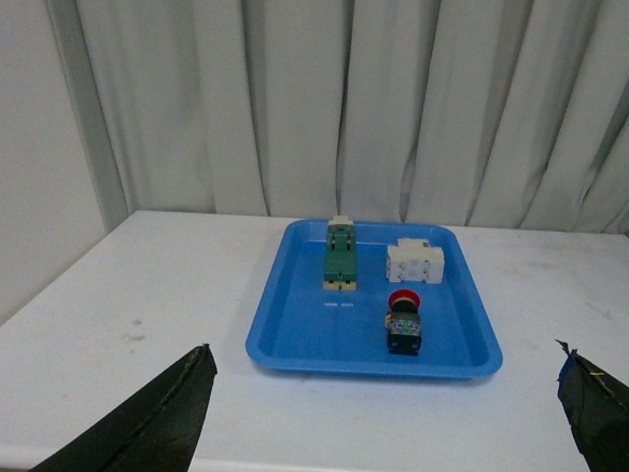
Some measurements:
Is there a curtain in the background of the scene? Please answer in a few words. Yes, there is.
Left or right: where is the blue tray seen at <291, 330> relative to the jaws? left
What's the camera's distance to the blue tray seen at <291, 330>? roughly 19.6 inches
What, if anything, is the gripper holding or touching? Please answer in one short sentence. The gripper is not holding or touching anything.
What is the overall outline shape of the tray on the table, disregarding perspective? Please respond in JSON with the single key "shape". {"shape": "rounded rectangle"}
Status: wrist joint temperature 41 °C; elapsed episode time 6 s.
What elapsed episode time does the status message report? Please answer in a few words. 6 s
